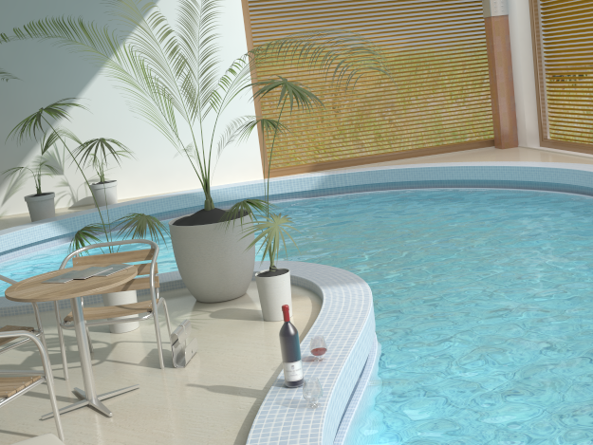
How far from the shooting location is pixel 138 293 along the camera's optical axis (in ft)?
23.4

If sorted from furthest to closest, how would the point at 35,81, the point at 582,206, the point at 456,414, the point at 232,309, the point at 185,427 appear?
1. the point at 35,81
2. the point at 582,206
3. the point at 232,309
4. the point at 456,414
5. the point at 185,427

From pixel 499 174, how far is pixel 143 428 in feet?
26.8

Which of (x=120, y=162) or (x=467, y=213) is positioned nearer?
(x=467, y=213)

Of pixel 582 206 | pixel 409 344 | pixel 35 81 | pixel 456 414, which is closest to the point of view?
pixel 456 414

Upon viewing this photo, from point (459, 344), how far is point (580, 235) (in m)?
3.24

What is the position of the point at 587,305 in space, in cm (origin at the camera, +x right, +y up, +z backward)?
(218, -62, -621)

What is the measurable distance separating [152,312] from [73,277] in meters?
0.66

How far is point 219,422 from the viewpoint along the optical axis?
171 inches

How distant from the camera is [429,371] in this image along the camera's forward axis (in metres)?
5.34

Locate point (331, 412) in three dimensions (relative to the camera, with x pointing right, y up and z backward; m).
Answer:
(0.18, -0.95, -4.25)

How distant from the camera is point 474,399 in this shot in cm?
482

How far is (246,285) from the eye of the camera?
6.66 metres

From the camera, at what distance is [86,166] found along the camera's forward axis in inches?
511

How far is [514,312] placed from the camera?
626 cm

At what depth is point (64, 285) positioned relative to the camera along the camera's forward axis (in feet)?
15.1

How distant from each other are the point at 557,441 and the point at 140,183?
9.87m

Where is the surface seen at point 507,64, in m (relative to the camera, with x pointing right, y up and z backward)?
(3.48, 2.62, -13.66)

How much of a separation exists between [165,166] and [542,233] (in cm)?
654

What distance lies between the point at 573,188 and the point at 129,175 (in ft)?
21.7

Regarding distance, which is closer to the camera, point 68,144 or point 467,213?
point 467,213

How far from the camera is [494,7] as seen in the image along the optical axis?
13451 millimetres
